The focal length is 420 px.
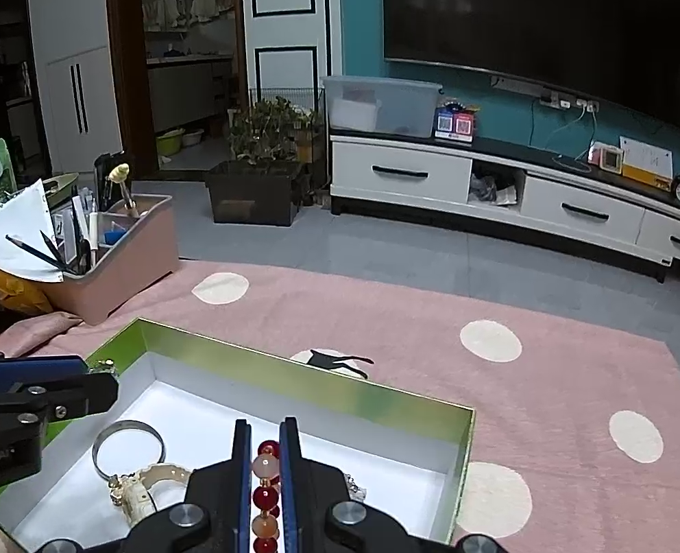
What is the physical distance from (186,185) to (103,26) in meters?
1.209

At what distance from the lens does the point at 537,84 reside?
64.41 inches

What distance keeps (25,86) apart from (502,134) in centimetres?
420.0

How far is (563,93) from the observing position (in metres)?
1.641

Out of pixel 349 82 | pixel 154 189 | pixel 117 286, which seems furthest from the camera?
pixel 154 189

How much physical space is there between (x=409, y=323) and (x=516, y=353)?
125mm

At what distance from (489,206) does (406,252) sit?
0.454 m

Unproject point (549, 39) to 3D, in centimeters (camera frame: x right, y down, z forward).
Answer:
(97.8, -106.9, 150.8)

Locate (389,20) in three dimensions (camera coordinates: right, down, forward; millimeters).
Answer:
(268, -1162, 1667)

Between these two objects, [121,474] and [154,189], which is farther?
[154,189]

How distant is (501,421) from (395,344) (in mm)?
138

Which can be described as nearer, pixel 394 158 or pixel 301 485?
pixel 301 485

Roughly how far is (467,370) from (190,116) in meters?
3.403

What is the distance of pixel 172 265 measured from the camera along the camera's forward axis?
542 mm

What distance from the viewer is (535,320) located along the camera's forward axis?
478mm

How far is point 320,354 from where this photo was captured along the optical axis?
41.2 centimetres

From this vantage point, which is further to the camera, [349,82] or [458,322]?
[349,82]

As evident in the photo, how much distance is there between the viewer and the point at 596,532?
9.30 inches

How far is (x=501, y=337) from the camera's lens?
0.448 meters

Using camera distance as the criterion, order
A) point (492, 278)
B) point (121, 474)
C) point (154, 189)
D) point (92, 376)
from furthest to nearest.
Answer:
point (154, 189), point (492, 278), point (121, 474), point (92, 376)

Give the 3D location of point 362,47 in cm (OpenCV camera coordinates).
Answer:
(15.0, -109.5, 181.8)

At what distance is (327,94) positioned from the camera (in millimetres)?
1676

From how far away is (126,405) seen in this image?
0.319m
